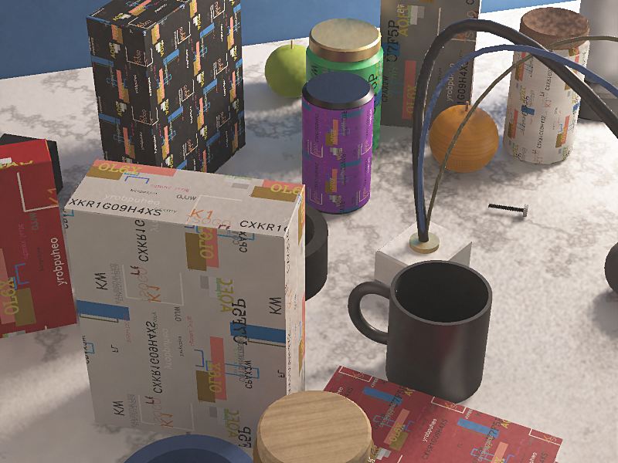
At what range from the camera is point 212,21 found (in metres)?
1.049

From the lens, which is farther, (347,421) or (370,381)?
(370,381)

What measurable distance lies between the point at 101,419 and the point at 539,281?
0.400 meters

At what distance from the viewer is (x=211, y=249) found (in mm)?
737

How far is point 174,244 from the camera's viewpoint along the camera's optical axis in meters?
0.741

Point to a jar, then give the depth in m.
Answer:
(542, 92), 1.095 m

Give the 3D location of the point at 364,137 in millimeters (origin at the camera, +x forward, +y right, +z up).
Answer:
(1037, 50, 86)

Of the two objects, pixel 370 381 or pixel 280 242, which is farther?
pixel 370 381

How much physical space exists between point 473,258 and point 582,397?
7.40 inches

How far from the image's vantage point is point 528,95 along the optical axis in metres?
1.105

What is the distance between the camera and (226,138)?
44.83 inches

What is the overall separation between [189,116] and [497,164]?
1.045ft

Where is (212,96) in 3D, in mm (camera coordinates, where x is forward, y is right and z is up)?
(1089, -92, 130)

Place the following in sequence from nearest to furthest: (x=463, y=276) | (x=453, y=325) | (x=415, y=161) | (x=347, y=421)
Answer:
(x=347, y=421), (x=453, y=325), (x=463, y=276), (x=415, y=161)

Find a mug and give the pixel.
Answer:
(428, 344)

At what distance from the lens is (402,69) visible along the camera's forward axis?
1.167 metres

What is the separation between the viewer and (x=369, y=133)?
1.043 m

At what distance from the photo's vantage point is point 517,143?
114.2 cm

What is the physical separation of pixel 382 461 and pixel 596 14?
0.593 m
